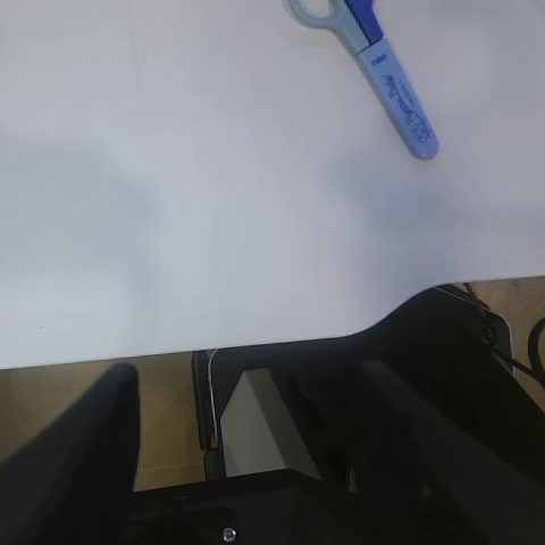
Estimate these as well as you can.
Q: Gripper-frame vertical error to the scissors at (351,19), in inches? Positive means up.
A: 3.2
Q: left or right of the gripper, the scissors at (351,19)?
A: right
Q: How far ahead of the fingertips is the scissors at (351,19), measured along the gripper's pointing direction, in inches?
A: 8.7
